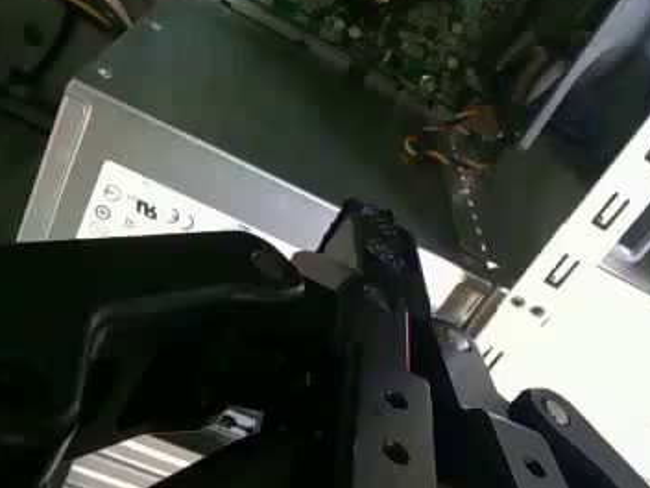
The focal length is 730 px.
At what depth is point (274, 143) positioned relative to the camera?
23.7 centimetres

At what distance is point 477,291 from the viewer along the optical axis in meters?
0.229

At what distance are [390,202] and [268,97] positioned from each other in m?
0.064

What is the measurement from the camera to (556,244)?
0.206 metres

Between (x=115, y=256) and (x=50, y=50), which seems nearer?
(x=115, y=256)

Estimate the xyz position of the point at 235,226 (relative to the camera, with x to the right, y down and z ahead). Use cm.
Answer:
(-2.7, -0.5, 22.5)

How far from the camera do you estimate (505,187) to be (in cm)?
26.4

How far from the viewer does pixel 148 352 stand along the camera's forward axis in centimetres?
9.3

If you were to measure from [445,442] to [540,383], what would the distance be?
1.203ft

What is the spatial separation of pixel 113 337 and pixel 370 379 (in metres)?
0.032

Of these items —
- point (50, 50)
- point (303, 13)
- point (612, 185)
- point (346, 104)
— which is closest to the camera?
point (612, 185)

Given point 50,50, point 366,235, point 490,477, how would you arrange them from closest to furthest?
1. point 490,477
2. point 366,235
3. point 50,50

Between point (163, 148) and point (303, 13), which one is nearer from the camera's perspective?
point (163, 148)

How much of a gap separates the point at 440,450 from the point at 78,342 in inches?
2.07

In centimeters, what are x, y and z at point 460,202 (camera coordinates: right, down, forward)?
(5.1, -1.5, 27.2)

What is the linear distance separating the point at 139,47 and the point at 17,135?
0.141 m

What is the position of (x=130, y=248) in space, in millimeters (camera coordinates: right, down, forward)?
(-26, 1, 99)

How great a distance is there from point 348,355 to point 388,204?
0.482 feet

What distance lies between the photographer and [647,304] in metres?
0.415

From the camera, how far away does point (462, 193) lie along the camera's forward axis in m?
0.280

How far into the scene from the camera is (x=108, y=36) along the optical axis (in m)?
0.349

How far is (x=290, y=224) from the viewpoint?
0.734ft

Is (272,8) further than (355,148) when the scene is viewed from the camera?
Yes
